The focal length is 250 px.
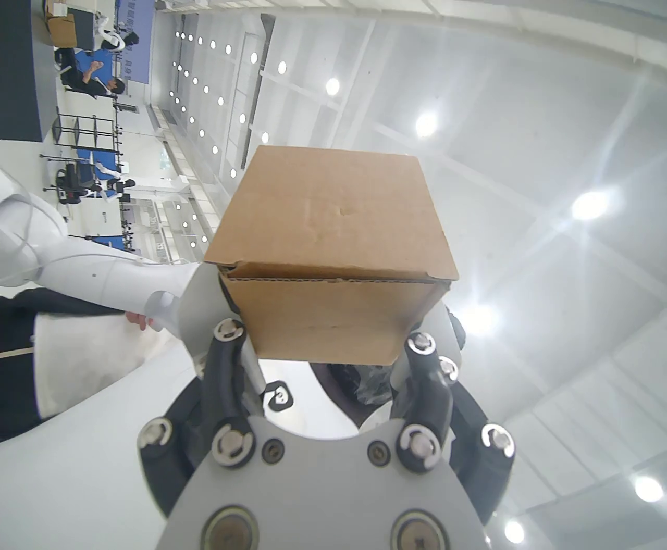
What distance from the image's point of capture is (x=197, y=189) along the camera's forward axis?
23.062ft

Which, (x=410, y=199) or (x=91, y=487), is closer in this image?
(x=410, y=199)

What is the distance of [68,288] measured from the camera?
339 mm

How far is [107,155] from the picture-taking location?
184.96 inches

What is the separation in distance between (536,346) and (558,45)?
405.2cm

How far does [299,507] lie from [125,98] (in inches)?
341.17

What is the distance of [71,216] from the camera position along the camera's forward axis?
493.1cm

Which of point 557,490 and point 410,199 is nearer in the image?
point 410,199

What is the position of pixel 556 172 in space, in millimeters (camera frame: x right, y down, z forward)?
(3005, -1382, 3044)

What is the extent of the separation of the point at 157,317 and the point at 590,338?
15.456 ft

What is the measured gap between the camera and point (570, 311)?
3184 millimetres

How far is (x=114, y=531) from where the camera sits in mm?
165

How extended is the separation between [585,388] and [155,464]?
4550 mm

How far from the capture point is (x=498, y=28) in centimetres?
304.9

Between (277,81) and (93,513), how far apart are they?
6820 mm

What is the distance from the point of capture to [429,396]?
0.074 m

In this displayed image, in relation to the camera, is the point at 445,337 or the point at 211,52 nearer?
the point at 445,337

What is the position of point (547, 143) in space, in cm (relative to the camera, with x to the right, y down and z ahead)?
(289.2, -176.5, 303.2)

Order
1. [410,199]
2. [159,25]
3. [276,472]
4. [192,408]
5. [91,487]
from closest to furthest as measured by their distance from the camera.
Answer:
[276,472], [192,408], [410,199], [91,487], [159,25]

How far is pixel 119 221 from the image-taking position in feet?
19.239

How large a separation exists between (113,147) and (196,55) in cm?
344.4

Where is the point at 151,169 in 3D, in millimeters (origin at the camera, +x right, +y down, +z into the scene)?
(-4537, -2843, 6269)

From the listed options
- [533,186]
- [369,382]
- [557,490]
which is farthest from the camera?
[533,186]
